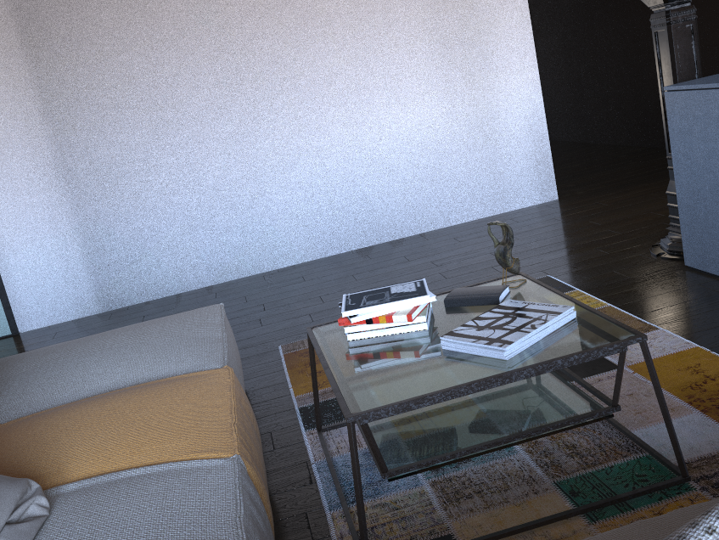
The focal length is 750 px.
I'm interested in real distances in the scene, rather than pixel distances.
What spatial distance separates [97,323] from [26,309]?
1.91ft

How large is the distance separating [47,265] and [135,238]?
2.00 feet

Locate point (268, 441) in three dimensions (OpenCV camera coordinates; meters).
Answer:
(-0.32, 0.60, 2.66)

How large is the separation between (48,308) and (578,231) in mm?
3510

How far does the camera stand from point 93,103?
4.87m

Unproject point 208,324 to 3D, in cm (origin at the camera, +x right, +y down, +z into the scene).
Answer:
(-59, 21, 294)

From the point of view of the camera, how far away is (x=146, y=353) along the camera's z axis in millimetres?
2638

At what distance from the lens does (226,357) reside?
8.39ft

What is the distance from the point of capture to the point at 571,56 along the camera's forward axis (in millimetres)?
8024

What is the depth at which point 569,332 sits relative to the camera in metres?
1.97

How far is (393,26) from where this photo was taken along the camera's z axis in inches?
203

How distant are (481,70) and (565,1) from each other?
3152mm

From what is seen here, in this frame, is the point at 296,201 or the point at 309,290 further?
the point at 296,201

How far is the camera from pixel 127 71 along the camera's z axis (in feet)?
16.0

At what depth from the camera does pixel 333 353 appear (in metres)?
2.18

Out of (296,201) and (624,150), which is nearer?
(296,201)

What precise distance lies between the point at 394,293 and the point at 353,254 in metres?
2.98

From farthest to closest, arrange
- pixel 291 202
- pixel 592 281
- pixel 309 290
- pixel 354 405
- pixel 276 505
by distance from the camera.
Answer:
pixel 291 202 → pixel 309 290 → pixel 592 281 → pixel 276 505 → pixel 354 405

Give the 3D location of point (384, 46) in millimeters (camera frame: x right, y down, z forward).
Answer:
(169, -1542, 5159)

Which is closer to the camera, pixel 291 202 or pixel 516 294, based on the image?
pixel 516 294

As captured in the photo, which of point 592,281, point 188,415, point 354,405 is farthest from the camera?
point 592,281

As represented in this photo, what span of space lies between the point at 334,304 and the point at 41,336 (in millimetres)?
2068

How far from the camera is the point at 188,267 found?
5207 mm
